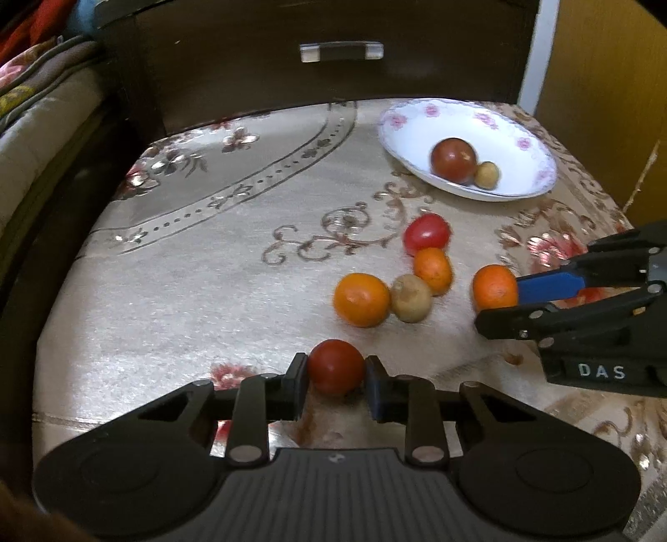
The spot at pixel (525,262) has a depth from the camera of 21 centimeters.
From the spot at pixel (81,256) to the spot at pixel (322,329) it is 22 centimeters.
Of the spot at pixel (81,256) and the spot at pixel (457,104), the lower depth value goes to the spot at pixel (81,256).
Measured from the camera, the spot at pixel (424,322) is 19 centimeters away.
